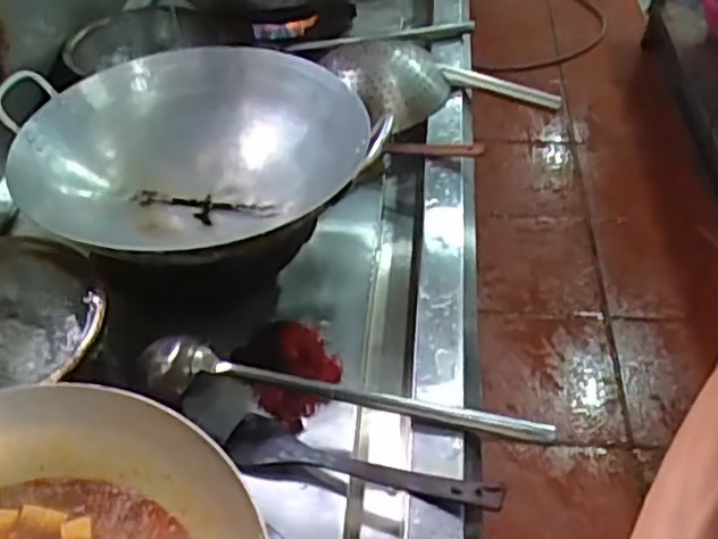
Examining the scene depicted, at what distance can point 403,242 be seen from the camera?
117.9cm

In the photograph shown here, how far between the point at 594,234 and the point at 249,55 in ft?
5.31

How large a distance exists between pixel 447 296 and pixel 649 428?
1.10 m

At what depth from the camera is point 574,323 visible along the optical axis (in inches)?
84.53

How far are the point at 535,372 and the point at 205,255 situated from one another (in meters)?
1.29

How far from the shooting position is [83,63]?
4.286 feet

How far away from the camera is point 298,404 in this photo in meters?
0.90

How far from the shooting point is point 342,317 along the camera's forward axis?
1091 mm

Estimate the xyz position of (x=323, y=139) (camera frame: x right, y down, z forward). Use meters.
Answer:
(-0.053, -0.194, 1.097)

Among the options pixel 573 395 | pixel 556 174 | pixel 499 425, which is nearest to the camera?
pixel 499 425

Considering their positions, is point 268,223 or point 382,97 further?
point 382,97

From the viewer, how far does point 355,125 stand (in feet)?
3.48

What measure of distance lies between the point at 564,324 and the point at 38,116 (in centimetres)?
154.5

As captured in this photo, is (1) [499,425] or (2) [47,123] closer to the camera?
(1) [499,425]

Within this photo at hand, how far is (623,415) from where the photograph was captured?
1885mm

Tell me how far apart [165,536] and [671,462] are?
0.49 metres

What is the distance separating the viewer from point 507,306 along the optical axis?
219.1 cm

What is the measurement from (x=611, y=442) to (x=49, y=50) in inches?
59.75

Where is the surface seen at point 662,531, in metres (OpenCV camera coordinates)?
(0.171, 0.148, 0.414)

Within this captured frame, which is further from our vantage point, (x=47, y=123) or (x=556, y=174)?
(x=556, y=174)

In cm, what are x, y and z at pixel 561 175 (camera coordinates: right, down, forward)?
(77.4, -35.8, 280.8)

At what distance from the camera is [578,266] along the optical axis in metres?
2.34

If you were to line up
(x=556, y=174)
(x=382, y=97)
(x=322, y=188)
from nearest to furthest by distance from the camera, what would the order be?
(x=322, y=188) → (x=382, y=97) → (x=556, y=174)
